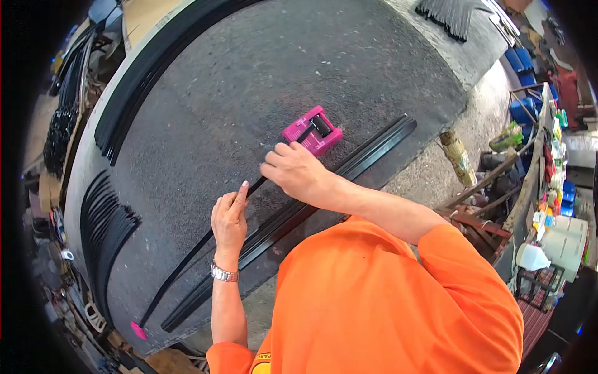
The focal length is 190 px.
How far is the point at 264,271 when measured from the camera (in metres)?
0.47

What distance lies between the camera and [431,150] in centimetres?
129.4

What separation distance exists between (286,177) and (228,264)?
0.21 meters

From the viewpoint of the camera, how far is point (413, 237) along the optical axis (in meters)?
0.29

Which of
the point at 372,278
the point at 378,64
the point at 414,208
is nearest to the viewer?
the point at 372,278

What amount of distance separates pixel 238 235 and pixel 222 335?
0.23 m

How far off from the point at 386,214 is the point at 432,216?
8.6 cm

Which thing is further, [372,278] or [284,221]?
[284,221]

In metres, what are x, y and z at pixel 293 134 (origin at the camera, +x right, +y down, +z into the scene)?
(-0.053, -0.133, 0.422)

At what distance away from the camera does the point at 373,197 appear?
1.020ft

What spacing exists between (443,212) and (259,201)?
60.18 inches

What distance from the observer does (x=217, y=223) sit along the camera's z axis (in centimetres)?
34.7

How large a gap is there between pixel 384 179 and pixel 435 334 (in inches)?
15.62

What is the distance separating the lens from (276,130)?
1.488 feet

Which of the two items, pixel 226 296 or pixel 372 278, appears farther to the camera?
pixel 226 296

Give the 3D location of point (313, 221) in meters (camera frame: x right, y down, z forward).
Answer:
(-0.008, 0.071, 0.474)

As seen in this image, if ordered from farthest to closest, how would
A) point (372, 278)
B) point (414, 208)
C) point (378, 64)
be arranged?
point (378, 64)
point (414, 208)
point (372, 278)

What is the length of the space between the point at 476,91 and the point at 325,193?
2.14 m

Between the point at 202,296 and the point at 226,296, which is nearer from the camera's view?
the point at 226,296

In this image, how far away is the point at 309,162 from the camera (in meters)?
0.32

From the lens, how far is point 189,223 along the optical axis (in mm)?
455

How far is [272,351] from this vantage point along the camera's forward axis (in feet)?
0.61

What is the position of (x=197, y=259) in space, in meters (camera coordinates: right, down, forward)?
(-0.348, 0.194, 0.458)
